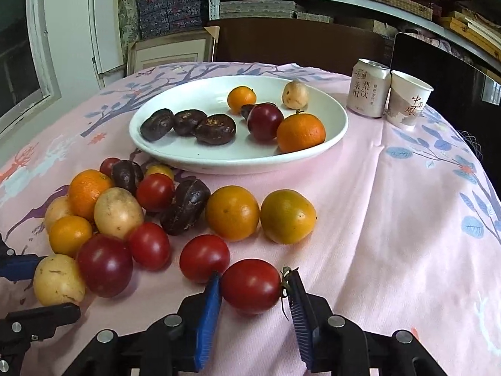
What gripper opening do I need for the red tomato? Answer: 31 mm
